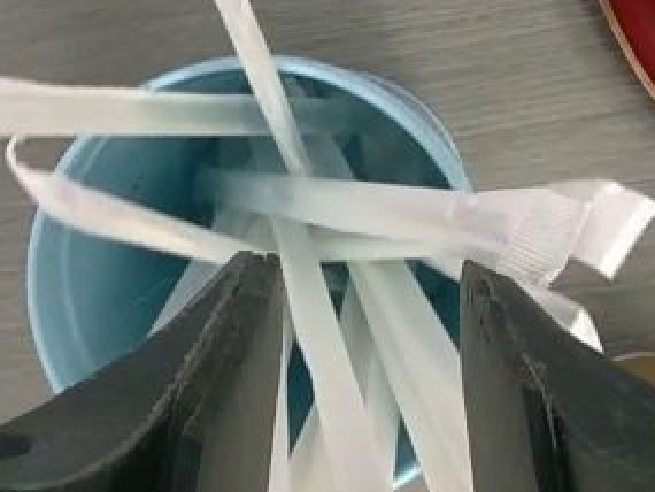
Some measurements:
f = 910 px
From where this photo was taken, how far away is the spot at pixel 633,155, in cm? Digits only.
33.6

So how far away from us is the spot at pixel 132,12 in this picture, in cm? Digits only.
34.8

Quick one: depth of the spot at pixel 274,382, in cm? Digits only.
14.0

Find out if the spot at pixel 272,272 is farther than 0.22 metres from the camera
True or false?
False

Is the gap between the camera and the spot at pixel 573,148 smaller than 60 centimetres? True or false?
True

